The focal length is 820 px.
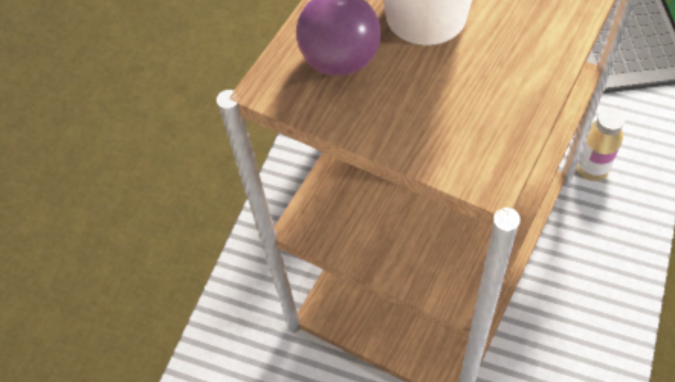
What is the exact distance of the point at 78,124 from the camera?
6.866 feet

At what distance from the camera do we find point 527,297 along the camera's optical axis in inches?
36.51

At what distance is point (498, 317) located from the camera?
0.90 metres

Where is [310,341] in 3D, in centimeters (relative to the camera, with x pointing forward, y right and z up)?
(91.8, -2.9, -16.7)

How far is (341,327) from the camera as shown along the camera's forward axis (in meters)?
0.91

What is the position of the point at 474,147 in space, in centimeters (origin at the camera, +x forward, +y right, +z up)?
(52.6, 8.9, 2.8)

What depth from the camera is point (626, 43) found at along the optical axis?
1085 mm

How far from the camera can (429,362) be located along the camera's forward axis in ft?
2.89

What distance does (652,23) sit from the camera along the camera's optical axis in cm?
110.1

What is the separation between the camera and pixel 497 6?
0.58 m

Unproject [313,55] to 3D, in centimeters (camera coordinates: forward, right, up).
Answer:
(52.8, -1.5, 8.8)

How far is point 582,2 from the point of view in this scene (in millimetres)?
582

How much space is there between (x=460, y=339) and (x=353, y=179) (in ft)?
0.81
